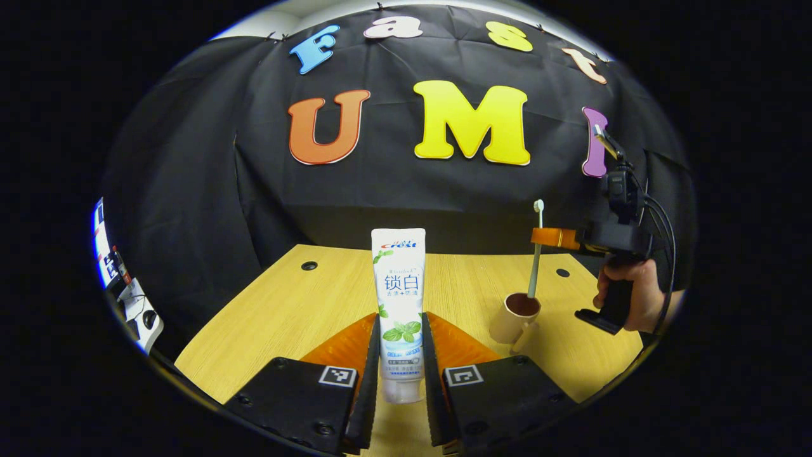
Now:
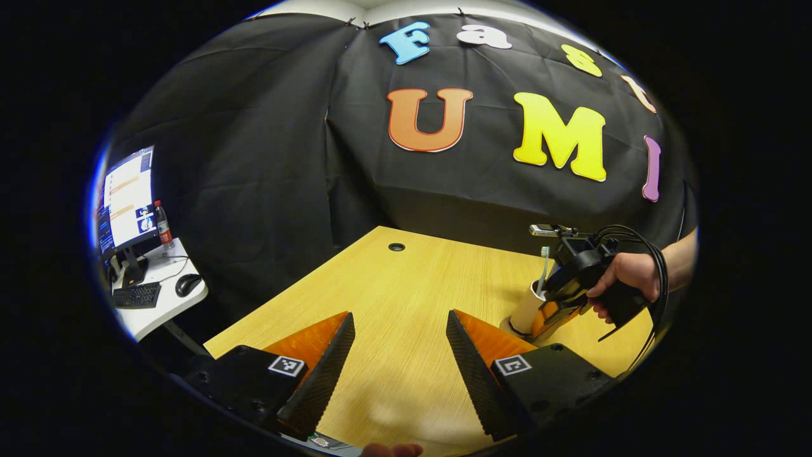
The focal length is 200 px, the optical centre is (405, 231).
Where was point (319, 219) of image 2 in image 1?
[243, 244]
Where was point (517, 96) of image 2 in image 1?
[417, 86]
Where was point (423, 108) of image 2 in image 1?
[321, 117]
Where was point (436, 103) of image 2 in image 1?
[333, 110]
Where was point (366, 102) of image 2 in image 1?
[270, 120]
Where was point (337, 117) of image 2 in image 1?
[244, 139]
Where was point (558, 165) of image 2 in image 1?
[468, 155]
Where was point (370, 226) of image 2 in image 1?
[290, 245]
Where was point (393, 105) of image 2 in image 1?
[293, 119]
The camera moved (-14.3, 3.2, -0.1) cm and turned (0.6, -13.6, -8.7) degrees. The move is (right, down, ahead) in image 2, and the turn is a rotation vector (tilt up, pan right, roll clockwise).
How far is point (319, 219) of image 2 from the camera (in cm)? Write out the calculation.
Same point in image 1: (243, 244)
Lens distortion: too large to triangulate
Estimated depth ≈ 71.9 cm
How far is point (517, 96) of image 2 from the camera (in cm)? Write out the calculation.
Same point in image 1: (417, 86)
Lens distortion: too large to triangulate
Estimated depth ≈ 43.3 cm
